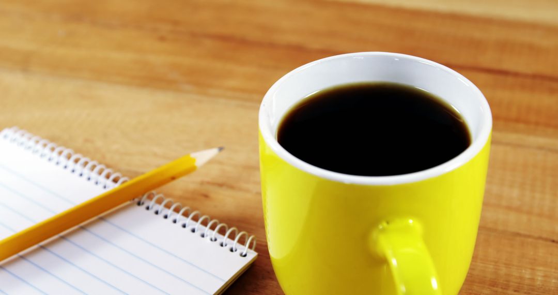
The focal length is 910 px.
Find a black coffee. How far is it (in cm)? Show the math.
Location: (374, 129)
Opposite edges: (279, 128), (468, 131)
Size in the image = √((468 - 279)² + (131 - 128)²) = 189 px
Physical size ≈ 7.5 cm
Distance from the camera = focal length · physical size / size in the image = 910 · 7.5 / 189 = 36.1 cm
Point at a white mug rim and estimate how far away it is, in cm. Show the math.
Location: (378, 178)
Opposite edges: (260, 130), (489, 133)
Size in the image = √((489 - 260)² + (133 - 130)²) = 229 px
Physical size ≈ 8.0 cm
Distance from the camera = focal length · physical size / size in the image = 910 · 8.0 / 229 = 31.8 cm
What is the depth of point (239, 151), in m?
0.485
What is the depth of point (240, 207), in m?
0.446
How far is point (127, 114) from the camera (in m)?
0.518
